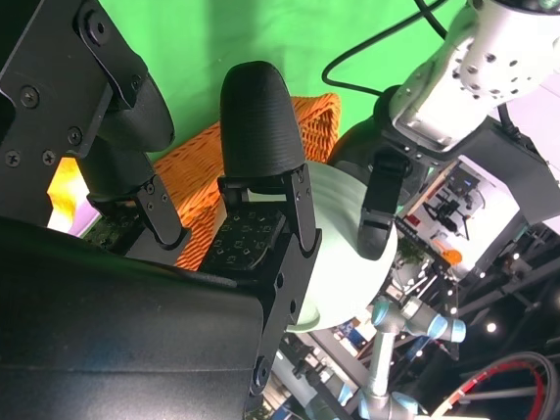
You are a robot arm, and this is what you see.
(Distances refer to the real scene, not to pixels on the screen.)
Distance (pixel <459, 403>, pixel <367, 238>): 533 centimetres
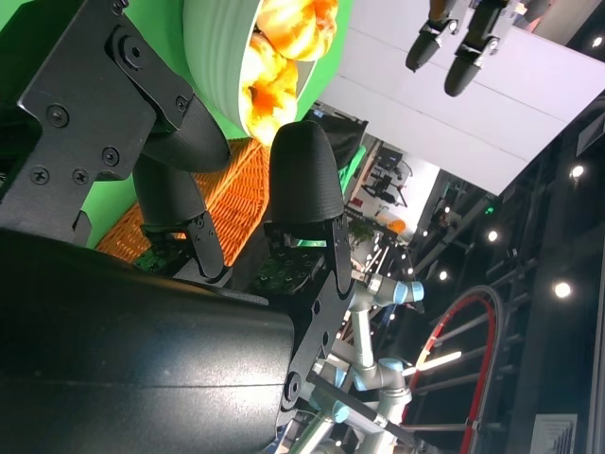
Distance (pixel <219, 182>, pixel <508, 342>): 437 centimetres
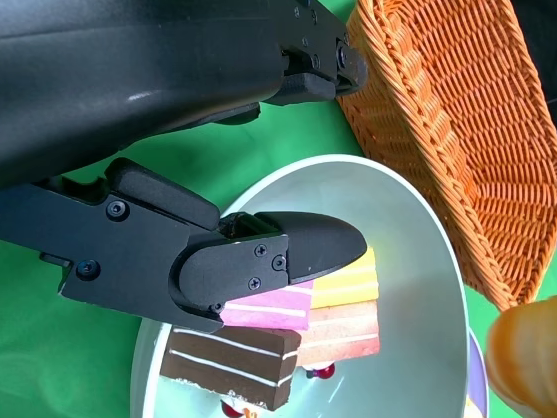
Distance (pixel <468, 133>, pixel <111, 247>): 39 centimetres
